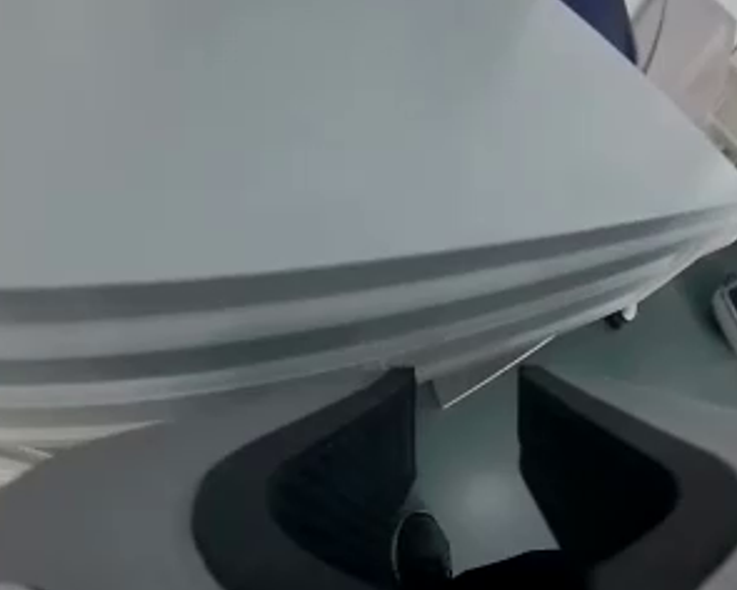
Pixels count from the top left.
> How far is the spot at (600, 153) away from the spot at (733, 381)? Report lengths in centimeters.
148.7 cm
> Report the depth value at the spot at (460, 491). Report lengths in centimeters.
75.6 cm
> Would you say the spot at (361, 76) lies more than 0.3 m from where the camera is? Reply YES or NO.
NO
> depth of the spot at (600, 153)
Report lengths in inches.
6.4 in
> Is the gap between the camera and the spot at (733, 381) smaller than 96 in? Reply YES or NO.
YES
